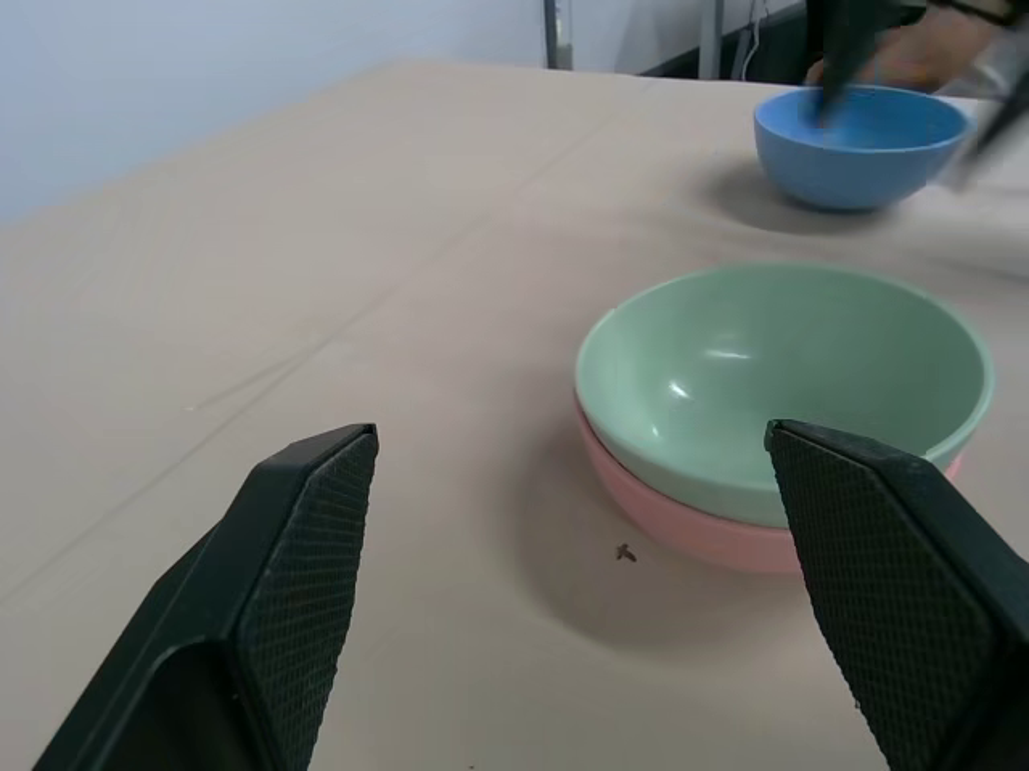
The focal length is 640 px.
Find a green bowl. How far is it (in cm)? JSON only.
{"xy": [719, 352], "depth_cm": 29.1}
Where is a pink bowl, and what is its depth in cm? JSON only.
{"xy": [713, 538], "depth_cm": 21.4}
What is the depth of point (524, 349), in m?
0.349
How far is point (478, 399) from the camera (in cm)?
32.2
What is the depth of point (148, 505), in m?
0.292
